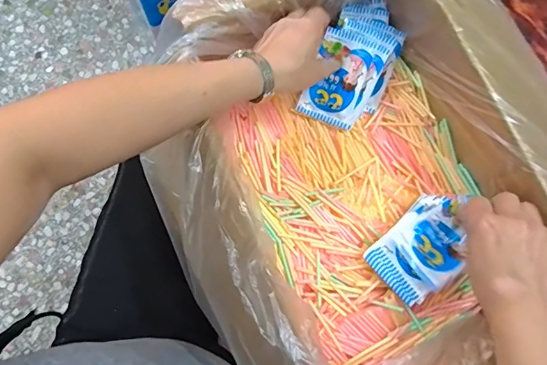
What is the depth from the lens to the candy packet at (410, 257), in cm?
45.9
